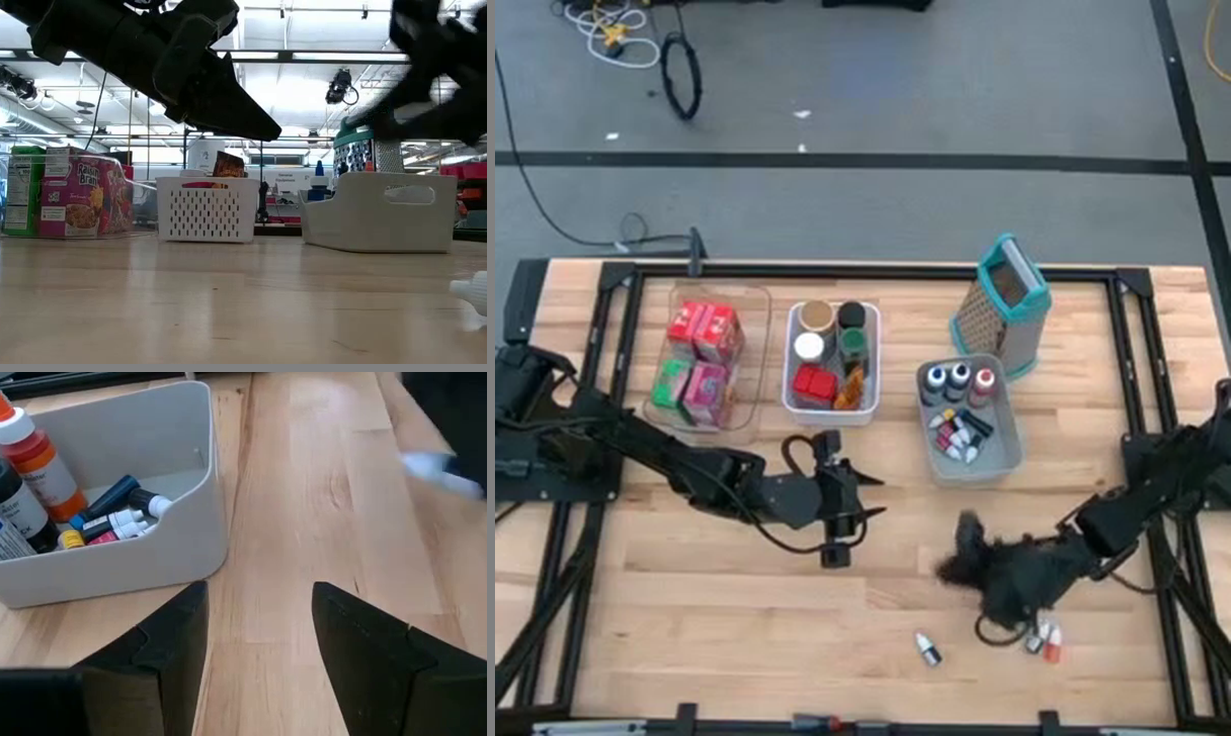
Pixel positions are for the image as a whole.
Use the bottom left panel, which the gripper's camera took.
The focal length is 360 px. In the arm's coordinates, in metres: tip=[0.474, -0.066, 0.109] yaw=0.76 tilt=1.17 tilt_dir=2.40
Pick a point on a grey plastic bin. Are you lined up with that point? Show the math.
Grey plastic bin: at (92, 557)
Where the gripper would land, going straight down: (283, 730)
Error right in the picture ≈ -0.105 m
Error up in the picture ≈ 0.086 m
Picture right, in the arm's axes = (cos(yaw), sin(yaw)) = (cos(0.76), sin(0.76)) = (0.725, 0.689)
Picture up, in the arm's axes = (-sin(yaw), cos(yaw)) = (-0.689, 0.725)
Move = error right × picture right + error up × picture up = -0.105 × (0.725, 0.689) + 0.086 × (-0.689, 0.725) = (-0.135, -0.010) m
Goal = tip + move = (0.474, -0.066) + (-0.135, -0.010) = (0.339, -0.076) m
Distance to move = √((-0.135)² + (-0.010)²) = 0.135 m
Lined up (within 0.02 m)? 0.135 ≥ 0.02, so no
